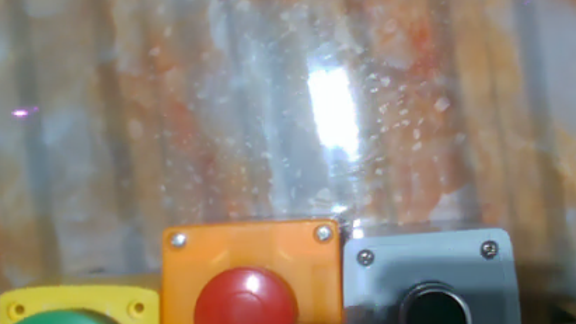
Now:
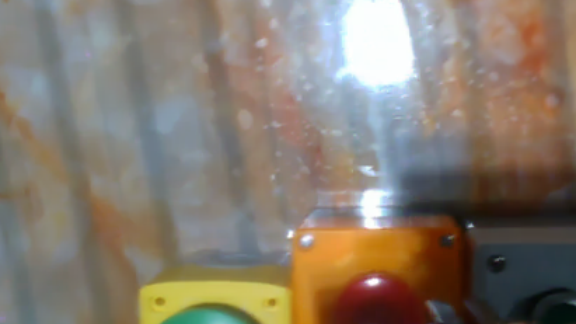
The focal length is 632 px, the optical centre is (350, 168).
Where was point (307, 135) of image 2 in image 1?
[200, 144]
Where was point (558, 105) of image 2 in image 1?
[448, 109]
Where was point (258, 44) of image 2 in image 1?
[151, 52]
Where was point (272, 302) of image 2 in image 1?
[139, 306]
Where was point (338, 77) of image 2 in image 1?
[232, 85]
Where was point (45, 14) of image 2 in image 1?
out of view
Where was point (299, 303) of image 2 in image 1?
[167, 306]
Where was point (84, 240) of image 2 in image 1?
out of view
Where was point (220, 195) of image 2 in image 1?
[108, 208]
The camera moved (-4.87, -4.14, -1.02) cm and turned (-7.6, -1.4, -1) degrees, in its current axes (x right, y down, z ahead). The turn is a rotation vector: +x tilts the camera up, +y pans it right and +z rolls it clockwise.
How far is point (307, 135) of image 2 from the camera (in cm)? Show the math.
In image 1: (200, 144)
Lens distortion: small
Corrected for the turn = (200, 144) rotated by (7.6, 1.4, 1) degrees = (215, 57)
Disparity in x = 215 - 307 = -92 px
Pixels from centre = 215 - 350 = -135 px
Depth = (focal length × move right - pixels from centre × move ahead) / disparity = (632 × (-4.87) - (-135) × (-1.02)) / (-92) = (-3077.84 - 137.7) / (-92) = -3215.54 / (-92) = 35.0 cm
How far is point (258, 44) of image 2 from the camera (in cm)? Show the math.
In image 1: (151, 52)
Lens distortion: small
Corrected for the turn = (151, 52) rotated by (7.6, 1.4, 1) degrees = (164, -40)
Disparity in x = 164 - 258 = -94 px
Pixels from centre = 164 - 350 = -186 px
Depth = (focal length × move right - pixels from centre × move ahead) / disparity = (632 × (-4.87) - (-186) × (-1.02)) / (-94) = (-3077.84 - 189.72) / (-94) = -3267.56 / (-94) = 34.8 cm
